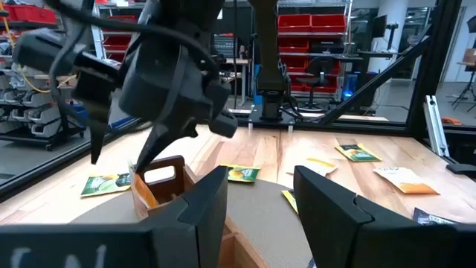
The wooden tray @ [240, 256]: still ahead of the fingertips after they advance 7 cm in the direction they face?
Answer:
No.
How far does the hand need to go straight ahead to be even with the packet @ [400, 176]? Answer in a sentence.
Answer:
The forward distance from the fingertips along the approach axis to the packet @ [400, 176] is 27.7 cm.
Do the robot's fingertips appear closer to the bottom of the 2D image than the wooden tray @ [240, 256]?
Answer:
No.
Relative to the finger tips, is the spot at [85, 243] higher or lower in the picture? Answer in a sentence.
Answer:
In the picture, the spot at [85, 243] appears lower than the finger tips.
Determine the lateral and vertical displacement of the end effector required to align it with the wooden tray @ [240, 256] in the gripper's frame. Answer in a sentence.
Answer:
Before approaching the wooden tray @ [240, 256], the arm must first move 1.0 cm left and 8.9 cm down.
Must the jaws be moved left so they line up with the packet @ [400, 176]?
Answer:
No.
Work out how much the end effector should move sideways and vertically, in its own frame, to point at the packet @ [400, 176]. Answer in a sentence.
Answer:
To line the gripper up with the packet @ [400, 176] in its own frame, it should move 27.2 cm right and 15.5 cm down.
